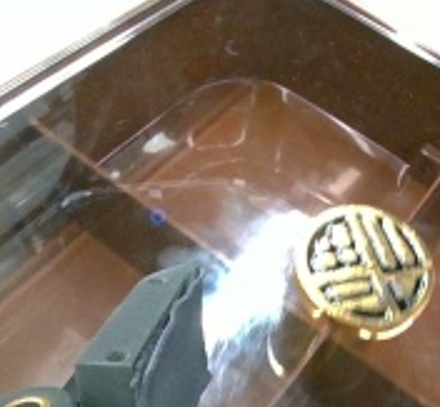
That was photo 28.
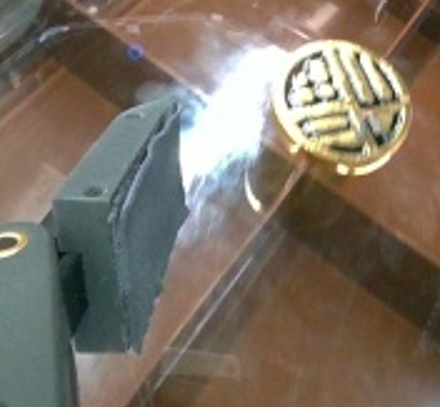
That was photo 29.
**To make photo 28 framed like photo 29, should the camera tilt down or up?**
Down.

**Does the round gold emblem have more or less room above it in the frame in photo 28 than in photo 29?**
More.

